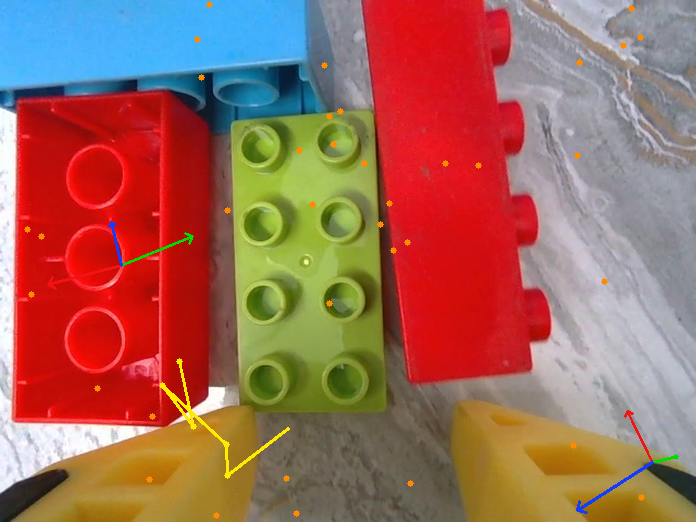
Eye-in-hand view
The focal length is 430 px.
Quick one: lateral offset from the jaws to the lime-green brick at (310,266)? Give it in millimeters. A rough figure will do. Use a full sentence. The horizontal offset in the image from the tool tip to the lime-green brick at (310,266) is 9 mm to the left.
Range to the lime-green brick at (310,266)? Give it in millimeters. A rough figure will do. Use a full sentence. The camera is separated from the lime-green brick at (310,266) by 89 mm.
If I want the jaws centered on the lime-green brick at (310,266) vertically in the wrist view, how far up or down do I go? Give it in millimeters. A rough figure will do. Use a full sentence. To line the gripper up with the lime-green brick at (310,266) in its own frame, it must move 33 mm up.
